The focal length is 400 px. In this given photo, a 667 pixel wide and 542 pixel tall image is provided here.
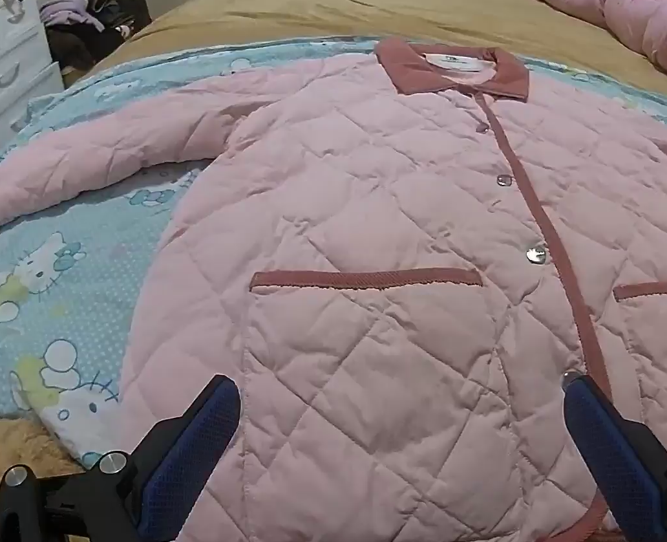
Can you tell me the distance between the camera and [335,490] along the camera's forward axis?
179 millimetres

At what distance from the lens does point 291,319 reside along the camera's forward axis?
22.7 cm

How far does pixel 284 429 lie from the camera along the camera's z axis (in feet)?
0.65

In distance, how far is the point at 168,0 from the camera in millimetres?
2578

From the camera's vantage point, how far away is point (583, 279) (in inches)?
9.42

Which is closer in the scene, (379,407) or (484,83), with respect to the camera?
(379,407)

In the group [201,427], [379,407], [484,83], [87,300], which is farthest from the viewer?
[484,83]

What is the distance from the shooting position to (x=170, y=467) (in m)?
0.07

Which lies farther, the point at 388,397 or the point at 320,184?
the point at 320,184

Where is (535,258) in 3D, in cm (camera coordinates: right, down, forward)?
(14.1, -0.9, 25.4)

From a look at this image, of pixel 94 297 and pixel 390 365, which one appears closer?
pixel 390 365

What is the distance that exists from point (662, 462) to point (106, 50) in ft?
6.51

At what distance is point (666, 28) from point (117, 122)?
1271mm

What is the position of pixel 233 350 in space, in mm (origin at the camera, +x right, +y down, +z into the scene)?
(-59, 45, 223)

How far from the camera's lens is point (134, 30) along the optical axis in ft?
5.32

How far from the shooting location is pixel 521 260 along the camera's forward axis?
9.93 inches

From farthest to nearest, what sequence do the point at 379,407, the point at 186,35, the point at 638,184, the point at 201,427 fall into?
the point at 186,35, the point at 638,184, the point at 379,407, the point at 201,427

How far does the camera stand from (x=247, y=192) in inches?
12.27

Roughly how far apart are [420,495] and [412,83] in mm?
457

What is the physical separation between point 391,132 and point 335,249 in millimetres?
192

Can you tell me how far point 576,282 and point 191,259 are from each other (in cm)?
26.7

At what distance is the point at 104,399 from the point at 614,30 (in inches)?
62.81

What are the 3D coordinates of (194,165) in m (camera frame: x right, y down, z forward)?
(-0.150, -0.109, 0.395)
